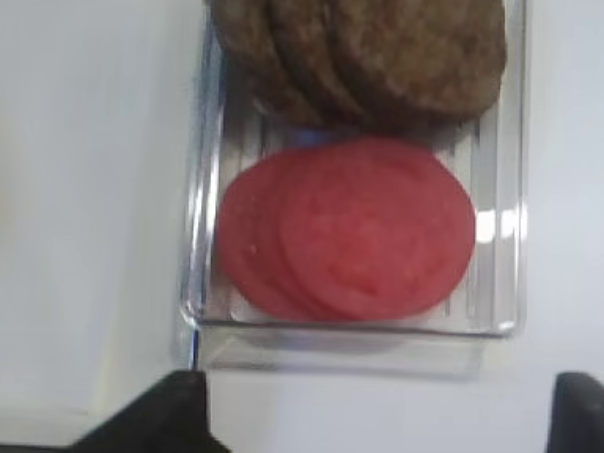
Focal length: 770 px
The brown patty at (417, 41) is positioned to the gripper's right.
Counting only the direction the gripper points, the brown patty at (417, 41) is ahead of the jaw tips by 0.230 m.
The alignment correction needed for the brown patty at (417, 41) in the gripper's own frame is 0.017 m to the right and 0.039 m up.
